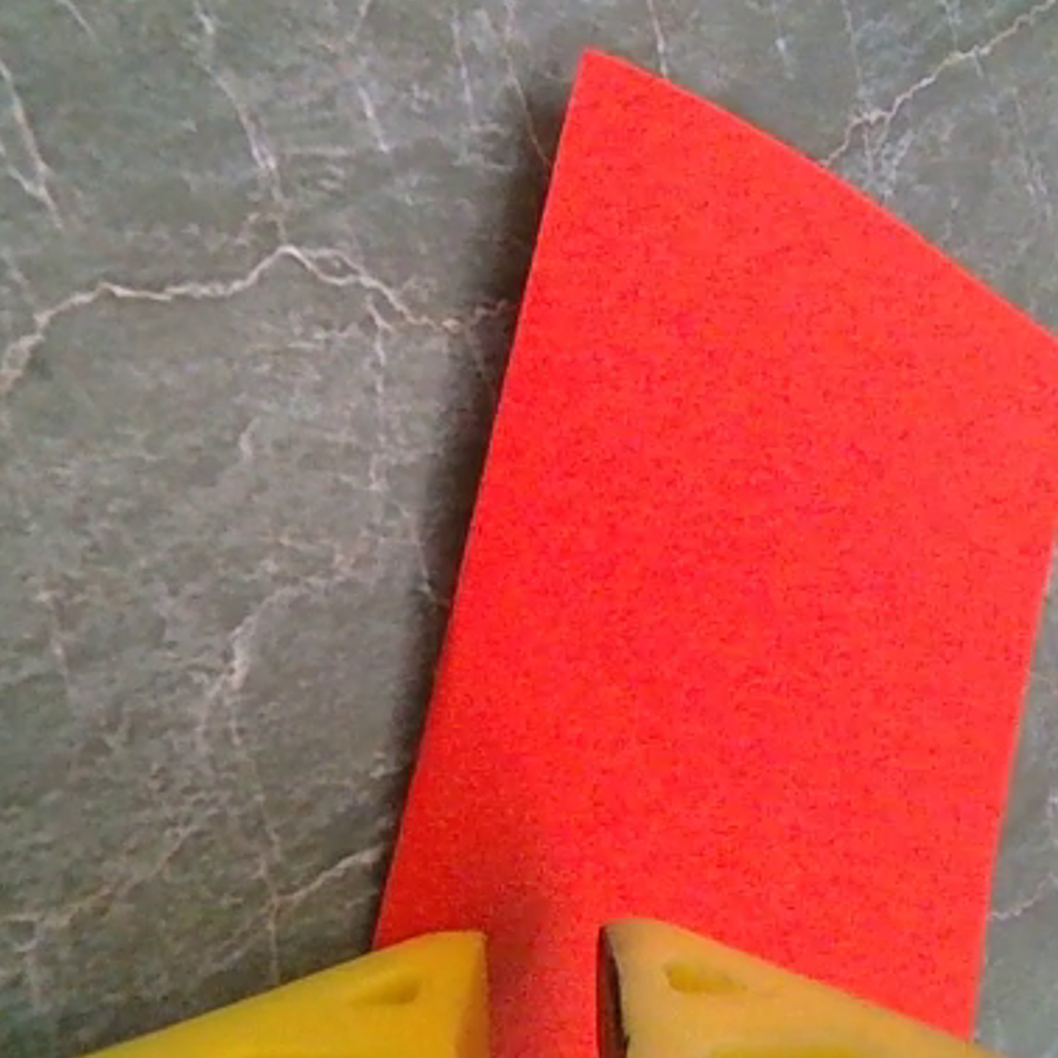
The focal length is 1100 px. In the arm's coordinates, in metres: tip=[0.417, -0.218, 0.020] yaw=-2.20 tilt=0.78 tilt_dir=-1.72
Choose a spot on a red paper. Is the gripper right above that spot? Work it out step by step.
Red paper: at (726, 698)
Spot straight below the gripper: (512, 967)
Gap right in the image ≈ 0.028 m
Gap up in the image ≈ 0.019 m
Image right, in the arm's axes = (cos(yaw), sin(yaw)) = (cos(-2.20), sin(-2.20)) = (-0.589, -0.808)
Image up, in the arm's axes = (-sin(yaw), cos(yaw)) = (0.808, -0.589)
Move = gap right · image right + gap up · image up = 0.028 · (-0.589, -0.808) + 0.019 · (0.808, -0.589) = (-0.001, -0.034) m
Goal = tip + move = (0.417, -0.218) + (-0.001, -0.034) = (0.416, -0.252) m
Distance to move = √((-0.001)² + (-0.034)²) = 0.034 m
Lined up (within 0.02 m)? 0.034 ≥ 0.02, so no
